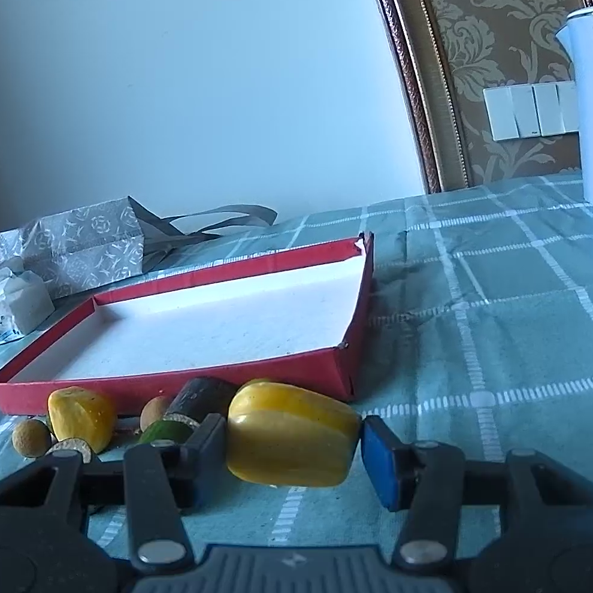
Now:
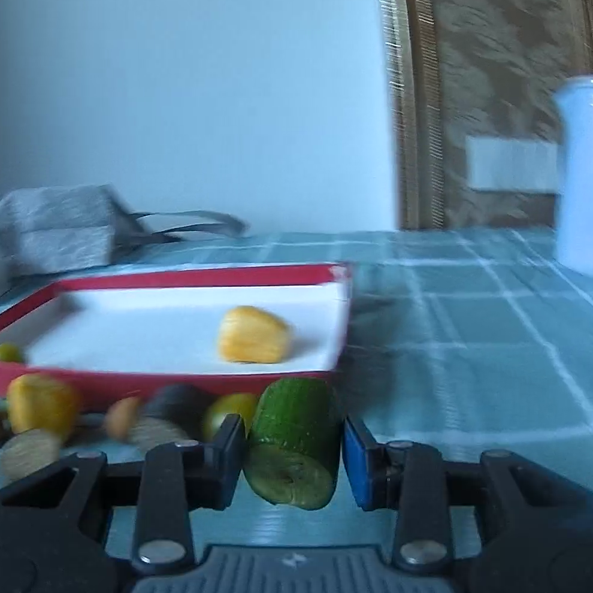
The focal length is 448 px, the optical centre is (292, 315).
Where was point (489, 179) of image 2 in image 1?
[512, 129]
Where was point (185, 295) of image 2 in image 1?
[215, 291]
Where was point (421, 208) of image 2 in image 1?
[445, 168]
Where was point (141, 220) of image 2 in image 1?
[173, 224]
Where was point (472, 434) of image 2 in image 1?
[499, 394]
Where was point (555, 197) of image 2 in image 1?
[578, 136]
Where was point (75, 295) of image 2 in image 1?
[111, 307]
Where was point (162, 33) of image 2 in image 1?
[159, 40]
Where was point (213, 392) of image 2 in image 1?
[235, 381]
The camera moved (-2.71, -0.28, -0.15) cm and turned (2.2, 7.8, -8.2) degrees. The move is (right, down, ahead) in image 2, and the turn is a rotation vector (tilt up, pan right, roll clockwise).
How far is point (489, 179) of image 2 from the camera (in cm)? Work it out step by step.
In image 1: (512, 129)
Lens distortion: too large to triangulate
Depth ≈ 67.4 cm
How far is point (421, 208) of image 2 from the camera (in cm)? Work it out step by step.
In image 1: (445, 168)
Lens distortion: too large to triangulate
Depth ≈ 70.4 cm
